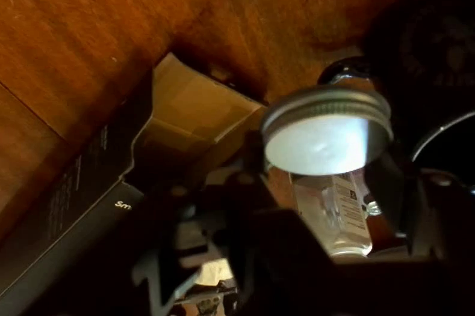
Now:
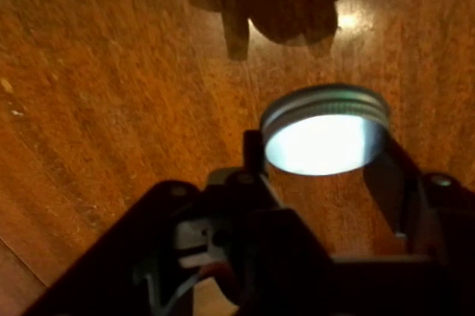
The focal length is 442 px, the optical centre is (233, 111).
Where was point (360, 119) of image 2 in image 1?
moved
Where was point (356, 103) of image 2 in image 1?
moved
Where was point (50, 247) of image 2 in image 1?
out of view
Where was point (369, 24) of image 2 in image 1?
out of view
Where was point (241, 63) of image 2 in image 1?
out of view
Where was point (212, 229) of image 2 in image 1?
on the gripper
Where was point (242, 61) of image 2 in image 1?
out of view
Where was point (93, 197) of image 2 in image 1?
out of view
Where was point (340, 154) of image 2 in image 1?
moved
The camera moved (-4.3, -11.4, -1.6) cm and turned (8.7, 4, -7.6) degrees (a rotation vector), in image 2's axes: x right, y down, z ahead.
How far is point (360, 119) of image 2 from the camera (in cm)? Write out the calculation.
In image 1: it moved, so can't triangulate
Estimated depth ≈ 13.5 cm
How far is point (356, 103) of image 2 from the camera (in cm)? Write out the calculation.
In image 1: it moved, so can't triangulate
Estimated depth ≈ 13.5 cm
